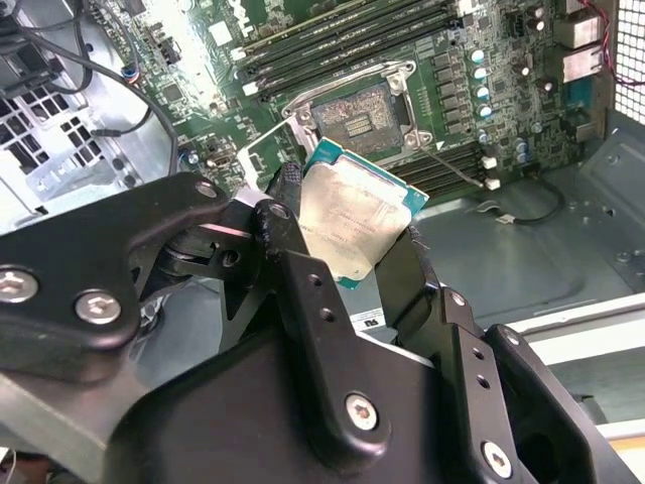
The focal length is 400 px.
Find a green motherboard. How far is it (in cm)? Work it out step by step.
Pixel: (406, 81)
Opposite edges: (155, 99), (588, 99)
Span in the image = 588 - 155 = 433 px
Physical span ~ 31.5 cm
Depth = focal length * physical span / span in the image = 400 * 31.5 / 433 = 29.1 cm
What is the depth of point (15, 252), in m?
0.061
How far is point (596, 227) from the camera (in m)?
0.261
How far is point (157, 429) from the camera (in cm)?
5.2
